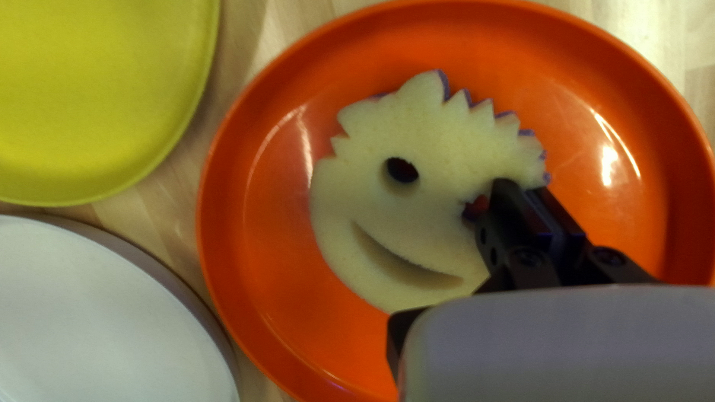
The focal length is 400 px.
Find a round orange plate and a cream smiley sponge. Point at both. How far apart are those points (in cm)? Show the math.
Round orange plate: pixel (532, 59), depth ≈ 17.3 cm
Cream smiley sponge: pixel (425, 147), depth ≈ 15.3 cm
Offset across the image ≈ 6.4 cm
Depth offset = 17.3 − 15.3 = 2.0 cm
Straight-line distance = √(offset across the image² + depth offset²) = √(6.4² + 2.0²) = 6.7 cm
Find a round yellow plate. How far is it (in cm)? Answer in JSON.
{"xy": [105, 60], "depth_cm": 20.1}
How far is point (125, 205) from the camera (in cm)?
24.0
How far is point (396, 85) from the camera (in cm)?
18.6
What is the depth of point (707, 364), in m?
0.065
